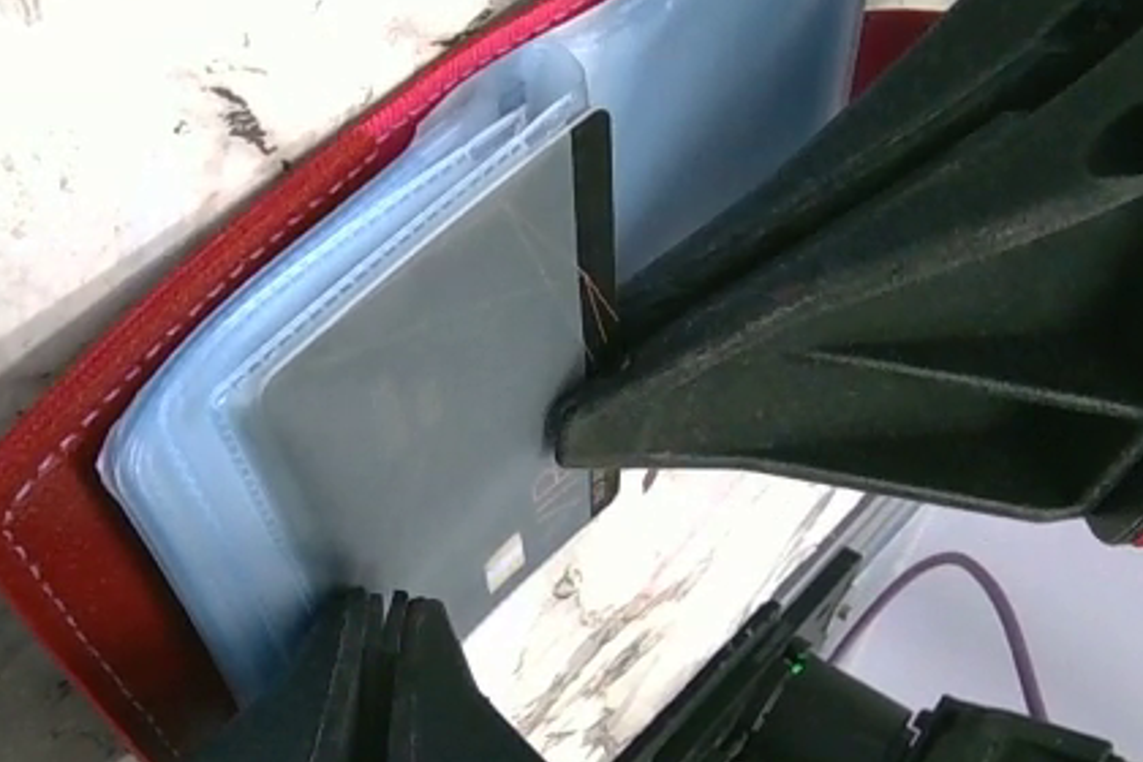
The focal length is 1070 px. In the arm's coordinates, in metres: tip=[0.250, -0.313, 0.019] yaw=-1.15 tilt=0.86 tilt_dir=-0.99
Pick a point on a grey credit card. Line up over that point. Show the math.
Grey credit card: at (415, 474)
Where the gripper would land: (326, 581)
Gap right in the image ≈ 0.010 m
Gap up in the image ≈ 0.020 m
Image right, in the arm's axes = (cos(yaw), sin(yaw)) = (cos(-1.15), sin(-1.15)) = (0.408, -0.913)
Image up, in the arm's axes = (-sin(yaw), cos(yaw)) = (0.913, 0.408)
Move = gap right × image right + gap up × image up = 0.010 × (0.408, -0.913) + 0.020 × (0.913, 0.408) = (0.022, -0.001) m
New position = tip + move = (0.250, -0.313) + (0.022, -0.001) = (0.272, -0.314) m
Distance to move = √(0.022² + (-0.001)²) = 0.022 m
Lined up before moving (within 0.02 m)? 0.022 ≥ 0.02, so no
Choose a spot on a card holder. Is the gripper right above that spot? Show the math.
Card holder: at (47, 534)
Where the gripper would land: (326, 581)
Gap right in the image ≈ -0.039 m
Gap up in the image ≈ 0.043 m
Image right, in the arm's axes = (cos(yaw), sin(yaw)) = (cos(-1.15), sin(-1.15)) = (0.408, -0.913)
Image up, in the arm's axes = (-sin(yaw), cos(yaw)) = (0.913, 0.408)
Move = gap right × image right + gap up × image up = -0.039 × (0.408, -0.913) + 0.043 × (0.913, 0.408) = (0.023, 0.053) m
New position = tip + move = (0.250, -0.313) + (0.023, 0.053) = (0.273, -0.260) m
Distance to move = √(0.023² + 0.053²) = 0.058 m
Lined up (within 0.02 m)? 0.058 ≥ 0.02, so no
